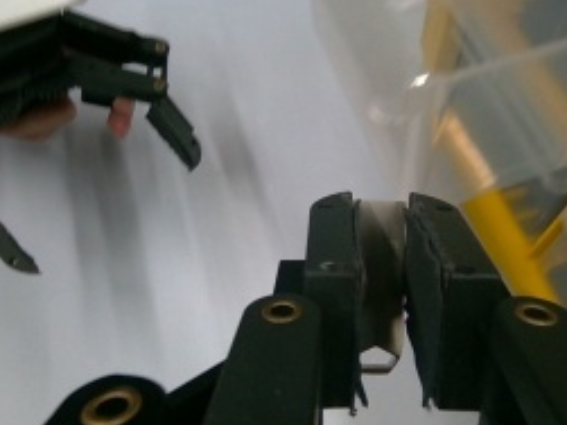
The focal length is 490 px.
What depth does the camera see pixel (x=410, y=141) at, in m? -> 0.151
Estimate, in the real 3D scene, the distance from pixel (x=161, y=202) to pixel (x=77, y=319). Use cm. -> 8.7
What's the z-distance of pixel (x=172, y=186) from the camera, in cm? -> 34.2
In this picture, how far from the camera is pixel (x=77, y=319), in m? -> 0.303
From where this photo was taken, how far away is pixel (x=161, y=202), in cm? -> 33.7
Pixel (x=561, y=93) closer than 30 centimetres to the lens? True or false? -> True.
